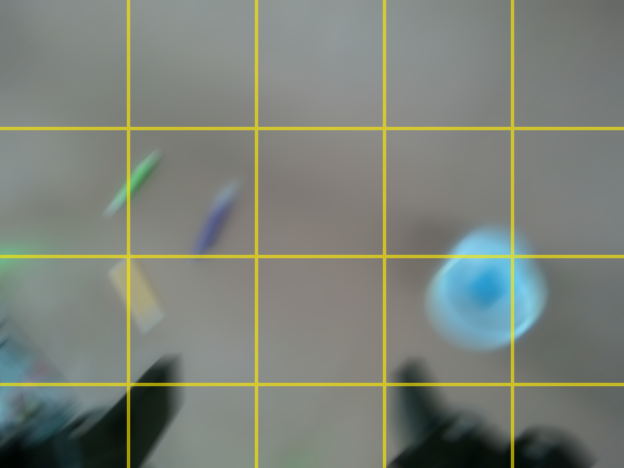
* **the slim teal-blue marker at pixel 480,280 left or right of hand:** Right
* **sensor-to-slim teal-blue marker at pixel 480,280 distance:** 35.3 cm
